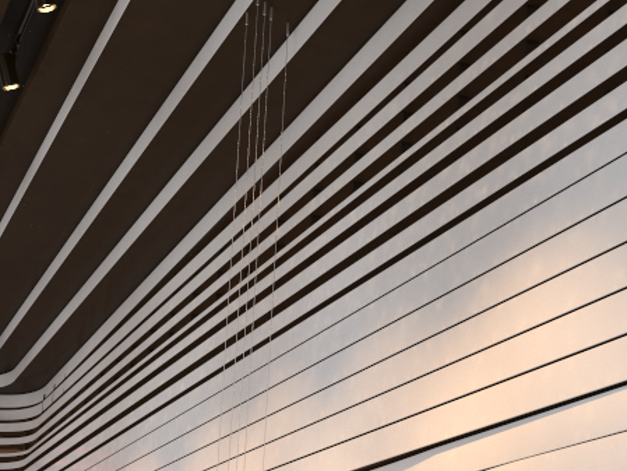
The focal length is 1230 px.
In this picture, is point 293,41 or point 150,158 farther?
point 150,158

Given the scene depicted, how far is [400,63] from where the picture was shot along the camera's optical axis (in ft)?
23.5

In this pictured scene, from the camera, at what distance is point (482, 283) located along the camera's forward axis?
5.67 m

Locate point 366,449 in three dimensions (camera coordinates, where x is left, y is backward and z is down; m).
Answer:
(-0.28, -6.39, 1.11)

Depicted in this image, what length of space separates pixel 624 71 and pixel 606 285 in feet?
2.86

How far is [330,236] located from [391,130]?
2.31 feet

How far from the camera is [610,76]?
5118 mm

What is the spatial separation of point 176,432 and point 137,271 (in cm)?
227

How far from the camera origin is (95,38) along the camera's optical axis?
8.53 metres

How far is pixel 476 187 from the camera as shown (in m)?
5.90

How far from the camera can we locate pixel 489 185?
19.0 ft

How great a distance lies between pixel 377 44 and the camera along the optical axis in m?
7.24

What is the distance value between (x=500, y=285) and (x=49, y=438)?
9668 millimetres

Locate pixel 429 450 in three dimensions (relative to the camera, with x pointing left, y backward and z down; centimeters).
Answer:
(-56, -586, 102)

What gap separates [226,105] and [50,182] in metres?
2.41

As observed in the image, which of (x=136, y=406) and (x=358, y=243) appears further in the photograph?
(x=136, y=406)

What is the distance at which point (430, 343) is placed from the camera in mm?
5994

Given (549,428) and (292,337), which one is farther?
(292,337)

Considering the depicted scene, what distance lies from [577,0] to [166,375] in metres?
5.33

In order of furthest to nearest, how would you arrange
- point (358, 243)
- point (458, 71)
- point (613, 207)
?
1. point (358, 243)
2. point (458, 71)
3. point (613, 207)

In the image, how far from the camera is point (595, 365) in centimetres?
478

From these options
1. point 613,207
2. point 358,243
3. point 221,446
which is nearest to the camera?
point 613,207

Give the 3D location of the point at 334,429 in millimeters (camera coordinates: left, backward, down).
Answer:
(-120, -6794, 1074)
